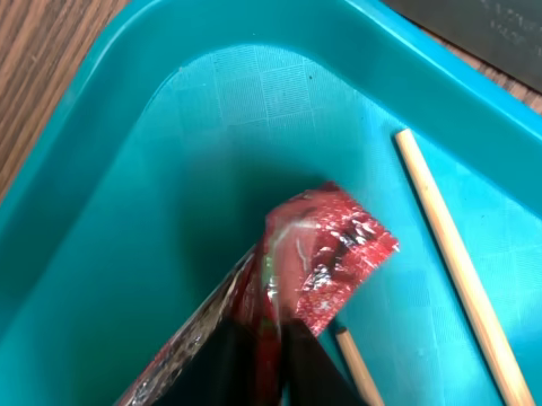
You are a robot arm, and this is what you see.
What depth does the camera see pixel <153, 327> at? In this image, the depth of pixel <153, 327> is roughly 118 mm.
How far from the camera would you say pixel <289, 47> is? Looking through the camera, pixel <289, 47> is about 106 mm away.
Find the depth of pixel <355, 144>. In camera coordinates, pixel <355, 144> has a depth of 108 mm.
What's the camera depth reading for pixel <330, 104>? The image puts pixel <330, 104> at a depth of 108 mm.
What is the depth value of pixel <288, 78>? The image puts pixel <288, 78> at a depth of 107 mm.
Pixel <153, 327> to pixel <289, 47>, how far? Between pixel <153, 327> and pixel <289, 47>, the distance is 96 mm.
